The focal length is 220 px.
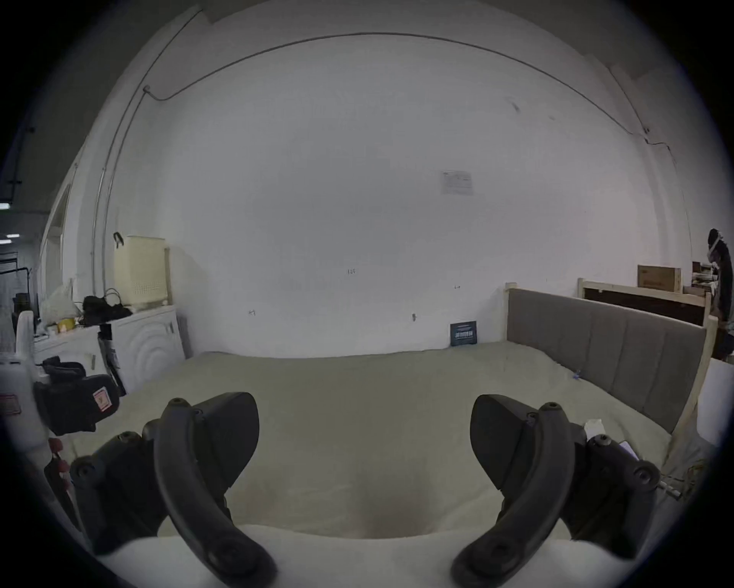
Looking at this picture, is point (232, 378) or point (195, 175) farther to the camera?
point (195, 175)

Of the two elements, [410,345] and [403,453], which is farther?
[410,345]

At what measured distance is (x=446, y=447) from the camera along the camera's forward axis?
443 millimetres

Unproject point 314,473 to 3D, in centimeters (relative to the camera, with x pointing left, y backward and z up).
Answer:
(12.3, -38.5, -41.8)

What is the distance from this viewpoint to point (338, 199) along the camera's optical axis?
1.153 meters

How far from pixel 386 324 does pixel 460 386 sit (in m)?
0.575

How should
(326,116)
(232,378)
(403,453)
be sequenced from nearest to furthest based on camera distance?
(403,453), (232,378), (326,116)

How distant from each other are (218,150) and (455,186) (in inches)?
64.87

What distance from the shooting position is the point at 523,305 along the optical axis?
3.196 ft

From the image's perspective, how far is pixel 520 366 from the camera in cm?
74.9

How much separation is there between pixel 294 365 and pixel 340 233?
75.6 cm

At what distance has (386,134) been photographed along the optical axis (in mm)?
1110

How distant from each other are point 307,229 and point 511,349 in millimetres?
1282

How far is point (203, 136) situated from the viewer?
1.072 m

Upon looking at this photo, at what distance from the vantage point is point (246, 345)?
1236 millimetres

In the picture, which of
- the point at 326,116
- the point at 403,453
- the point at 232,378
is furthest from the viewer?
the point at 326,116

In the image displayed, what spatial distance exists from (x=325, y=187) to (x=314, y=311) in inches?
28.34

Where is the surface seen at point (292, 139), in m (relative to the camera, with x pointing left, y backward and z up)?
(0.474, -1.104, 0.981)

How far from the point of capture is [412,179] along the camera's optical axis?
1.143 meters

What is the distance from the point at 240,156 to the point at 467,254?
5.259ft

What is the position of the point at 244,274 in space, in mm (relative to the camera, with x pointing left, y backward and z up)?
(750, -1195, 121)

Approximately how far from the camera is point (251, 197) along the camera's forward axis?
3.754 feet
